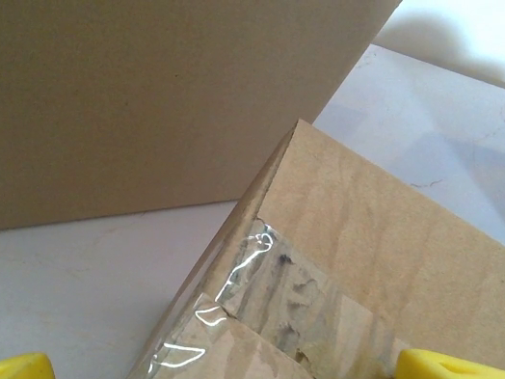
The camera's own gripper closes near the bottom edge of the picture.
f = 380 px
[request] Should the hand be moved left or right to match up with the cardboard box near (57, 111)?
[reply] left
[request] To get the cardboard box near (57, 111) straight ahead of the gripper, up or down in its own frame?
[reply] up
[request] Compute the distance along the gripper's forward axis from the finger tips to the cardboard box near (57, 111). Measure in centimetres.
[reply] 9
